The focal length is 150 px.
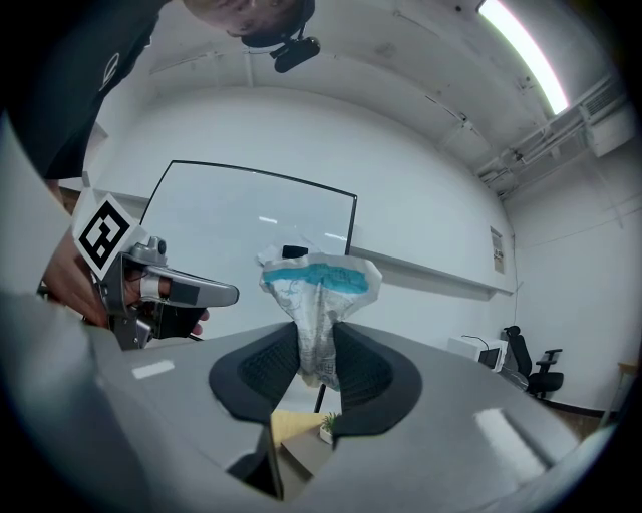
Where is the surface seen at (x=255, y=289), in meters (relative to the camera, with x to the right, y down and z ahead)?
(-0.285, 0.155, 0.614)

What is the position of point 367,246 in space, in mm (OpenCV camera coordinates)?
(286, -39, 913)

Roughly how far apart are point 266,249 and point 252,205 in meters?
0.233

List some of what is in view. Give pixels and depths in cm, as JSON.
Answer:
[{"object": "packet", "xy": [319, 285], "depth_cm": 10.4}]

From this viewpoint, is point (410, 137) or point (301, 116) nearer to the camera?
point (301, 116)

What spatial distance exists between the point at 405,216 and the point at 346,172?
21.45 inches

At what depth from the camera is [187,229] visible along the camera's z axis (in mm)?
596

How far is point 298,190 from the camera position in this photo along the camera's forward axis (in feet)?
2.404

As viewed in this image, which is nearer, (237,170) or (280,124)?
(237,170)

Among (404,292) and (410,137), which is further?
(410,137)

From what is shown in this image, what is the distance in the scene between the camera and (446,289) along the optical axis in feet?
3.795

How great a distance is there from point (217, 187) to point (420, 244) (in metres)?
1.351

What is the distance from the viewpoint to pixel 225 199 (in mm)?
656

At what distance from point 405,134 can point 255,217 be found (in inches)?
71.60

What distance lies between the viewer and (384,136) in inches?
47.53

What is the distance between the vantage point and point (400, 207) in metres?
1.038

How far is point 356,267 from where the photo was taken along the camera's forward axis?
10.7 cm

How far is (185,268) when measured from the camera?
0.568 metres
